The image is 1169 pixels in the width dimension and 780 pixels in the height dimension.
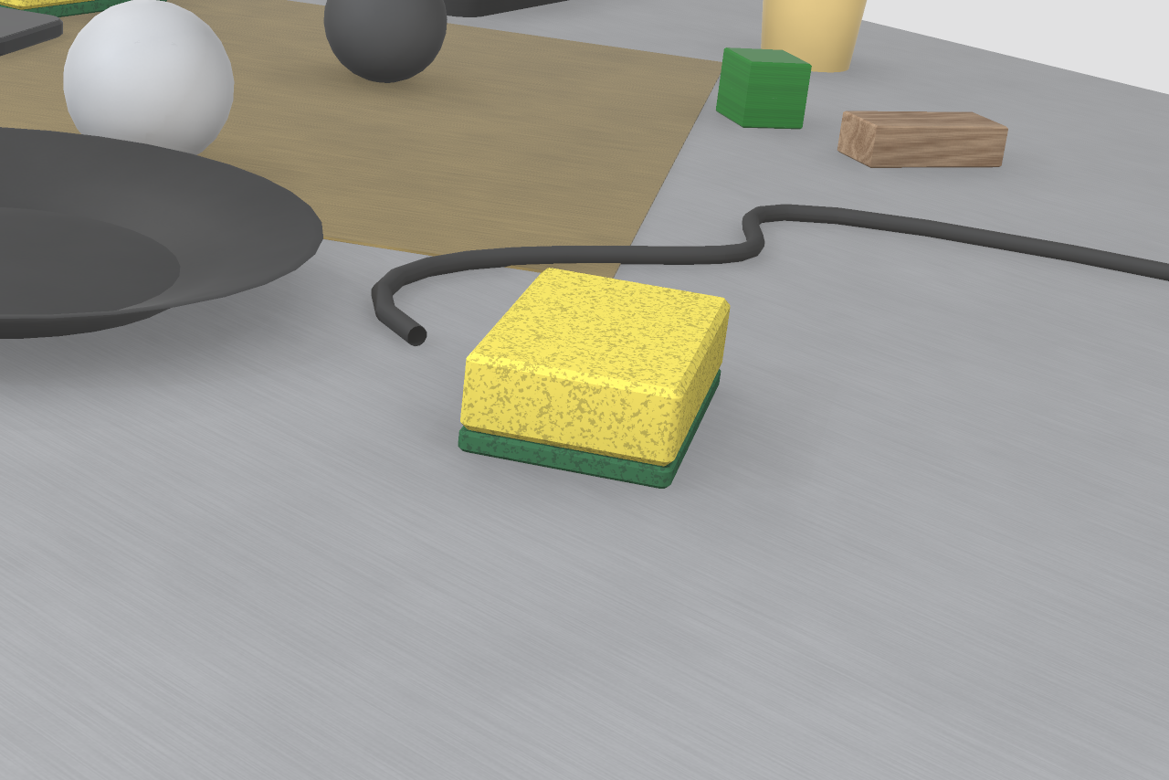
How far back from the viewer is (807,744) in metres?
0.41

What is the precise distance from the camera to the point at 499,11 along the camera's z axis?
115.7 cm

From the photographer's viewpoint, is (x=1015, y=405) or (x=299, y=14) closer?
(x=1015, y=405)

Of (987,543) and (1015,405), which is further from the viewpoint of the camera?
(1015,405)

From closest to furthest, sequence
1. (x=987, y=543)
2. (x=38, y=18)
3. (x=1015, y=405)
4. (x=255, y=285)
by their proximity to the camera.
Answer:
(x=987, y=543)
(x=255, y=285)
(x=1015, y=405)
(x=38, y=18)

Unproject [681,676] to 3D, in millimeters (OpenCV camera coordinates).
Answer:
(21, 61, 436)

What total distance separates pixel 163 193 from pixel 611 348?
21.9 centimetres

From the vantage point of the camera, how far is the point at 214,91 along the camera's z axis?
2.430 feet

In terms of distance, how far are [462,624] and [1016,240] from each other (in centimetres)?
41.0

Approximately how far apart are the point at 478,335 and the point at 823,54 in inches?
20.47

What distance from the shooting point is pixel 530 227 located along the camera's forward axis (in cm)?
74.6

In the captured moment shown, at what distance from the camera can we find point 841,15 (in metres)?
1.09

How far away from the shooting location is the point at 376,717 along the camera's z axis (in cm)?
40.5

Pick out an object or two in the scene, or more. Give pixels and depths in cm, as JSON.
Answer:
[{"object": "sponge", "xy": [595, 377], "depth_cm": 52.6}, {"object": "block", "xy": [921, 139], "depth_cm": 90.6}]

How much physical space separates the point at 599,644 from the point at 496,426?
0.341 ft

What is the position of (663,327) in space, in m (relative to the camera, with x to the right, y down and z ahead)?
(0.022, -0.018, 0.569)

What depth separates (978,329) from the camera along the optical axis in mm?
694

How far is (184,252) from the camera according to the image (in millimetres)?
658
